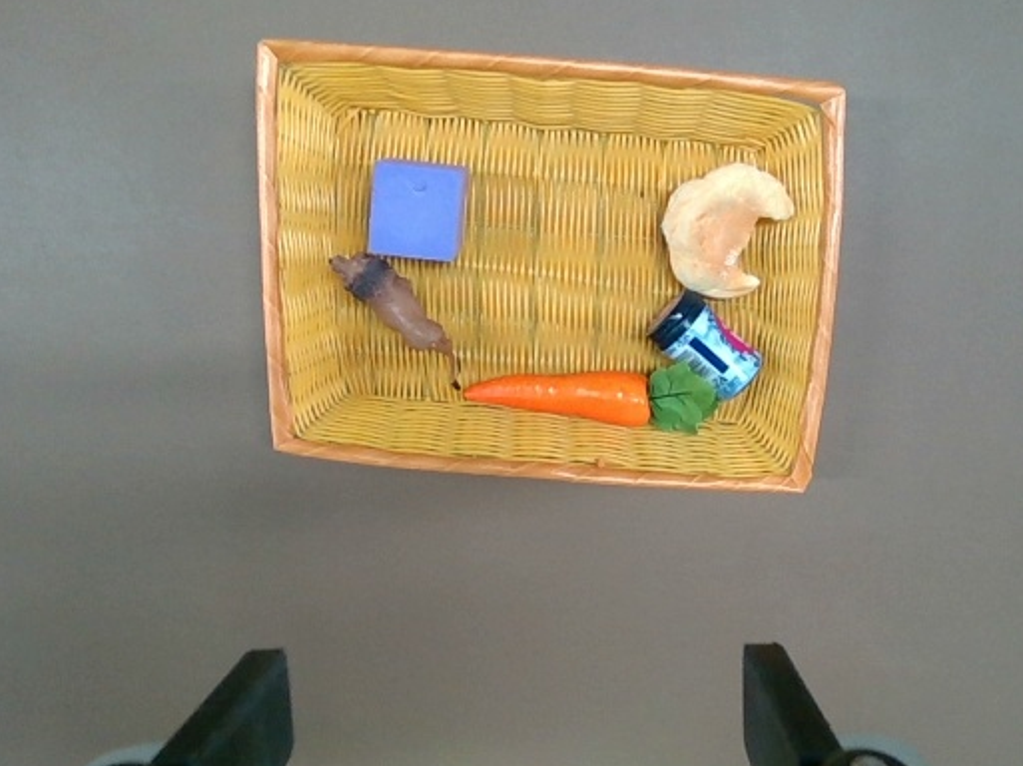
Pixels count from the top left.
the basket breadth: 15.6 inches
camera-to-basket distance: 22.6 inches
